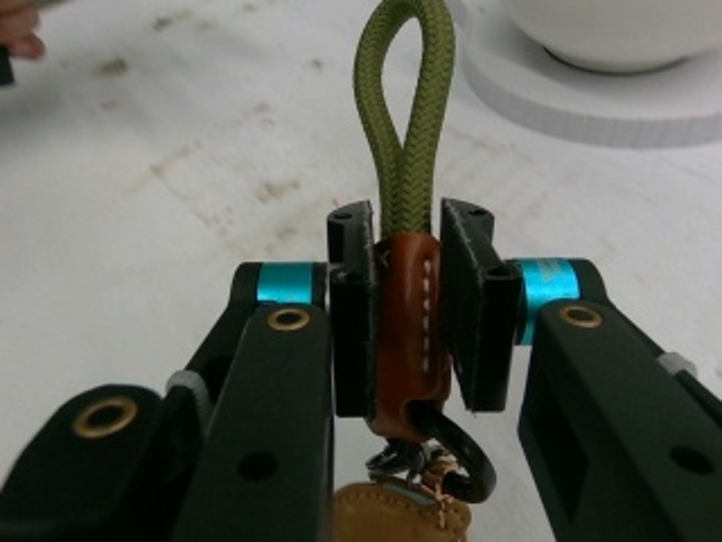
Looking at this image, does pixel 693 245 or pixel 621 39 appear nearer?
pixel 693 245

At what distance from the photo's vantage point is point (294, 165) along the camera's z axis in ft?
0.801

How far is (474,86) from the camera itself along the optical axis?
0.843 ft

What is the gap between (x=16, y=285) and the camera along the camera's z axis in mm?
223

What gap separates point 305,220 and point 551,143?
4.64 inches

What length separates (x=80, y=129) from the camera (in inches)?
11.92

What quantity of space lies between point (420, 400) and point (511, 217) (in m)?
0.121

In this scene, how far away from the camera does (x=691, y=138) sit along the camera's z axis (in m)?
0.205

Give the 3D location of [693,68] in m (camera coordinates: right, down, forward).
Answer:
(0.152, -0.092, 0.220)

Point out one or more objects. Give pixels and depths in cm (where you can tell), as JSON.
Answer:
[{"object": "metal ring", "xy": [447, 452]}, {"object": "brown leather sleeve", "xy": [409, 324], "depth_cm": 9.9}]

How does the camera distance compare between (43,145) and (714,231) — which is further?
(43,145)

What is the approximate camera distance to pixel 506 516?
0.132m

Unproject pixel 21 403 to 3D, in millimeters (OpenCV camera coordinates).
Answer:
(-126, 49, 182)

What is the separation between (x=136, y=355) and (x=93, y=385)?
0.018 metres

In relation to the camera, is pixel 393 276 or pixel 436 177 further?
pixel 436 177

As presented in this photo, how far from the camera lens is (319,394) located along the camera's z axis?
6.0cm

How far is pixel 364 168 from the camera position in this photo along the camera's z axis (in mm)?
234

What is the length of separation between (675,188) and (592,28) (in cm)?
7.3
